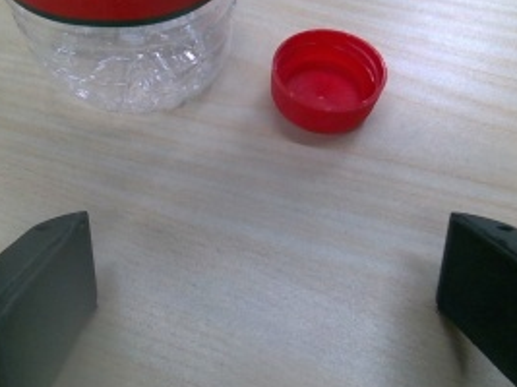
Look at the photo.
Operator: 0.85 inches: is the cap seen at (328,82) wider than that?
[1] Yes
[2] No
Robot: [1]
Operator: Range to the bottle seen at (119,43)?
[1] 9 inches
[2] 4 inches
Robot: [2]
